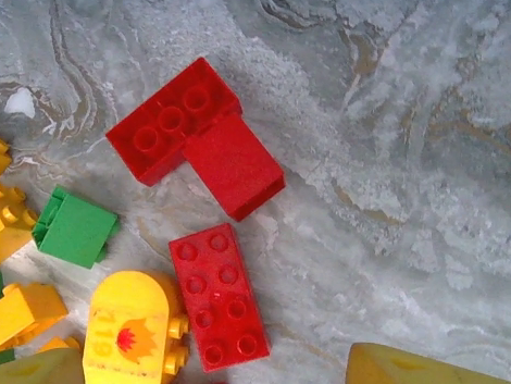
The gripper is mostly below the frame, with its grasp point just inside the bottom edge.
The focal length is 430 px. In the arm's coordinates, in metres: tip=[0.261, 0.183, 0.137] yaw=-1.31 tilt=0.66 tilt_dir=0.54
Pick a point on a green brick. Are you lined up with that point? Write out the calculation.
Green brick: pixel (73, 230)
Going straight down, the gripper lands at: (262, 326)
Offset right in the picture ≈ -0.090 m
Offset up in the picture ≈ 0.047 m
Picture right, in the arm's axes = (cos(yaw), sin(yaw)) = (cos(-1.31), sin(-1.31)) = (0.258, -0.966)
Picture up, in the arm's axes = (-sin(yaw), cos(yaw)) = (0.966, 0.258)
Move = offset right * picture right + offset up * picture up = -0.090 * (0.258, -0.966) + 0.047 * (0.966, 0.258) = (0.022, 0.099) m
Target = tip + move = (0.261, 0.183) + (0.022, 0.099) = (0.283, 0.282) m
Length of the move = sqrt(0.022^2 + 0.099^2) = 0.101 m
Lined up (within 0.02 m)? 0.101 >= 0.02, so no
